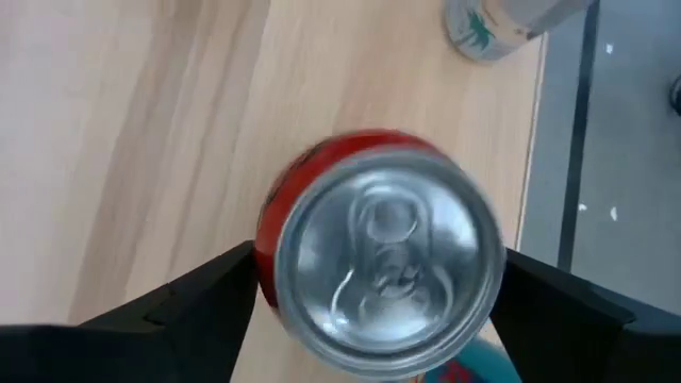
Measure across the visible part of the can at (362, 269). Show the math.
Physical size ~ 5.5 cm
Edge pixels: (296, 336), (461, 171)
Size in pixels = sqrt((461 - 296)**2 + (336 - 171)**2) = 233 px
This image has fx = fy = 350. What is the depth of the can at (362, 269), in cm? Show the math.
Distance from the camera = focal length * physical size / size in pixels = 350 * 5.5 / 233 = 8.3 cm
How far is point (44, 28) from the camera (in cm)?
21.0
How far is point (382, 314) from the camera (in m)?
0.082
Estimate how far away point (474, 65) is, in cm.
24.3
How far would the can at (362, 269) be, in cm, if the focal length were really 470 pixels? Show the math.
Distance from the camera = focal length * physical size / size in pixels = 470 * 5.5 / 233 = 11.1 cm
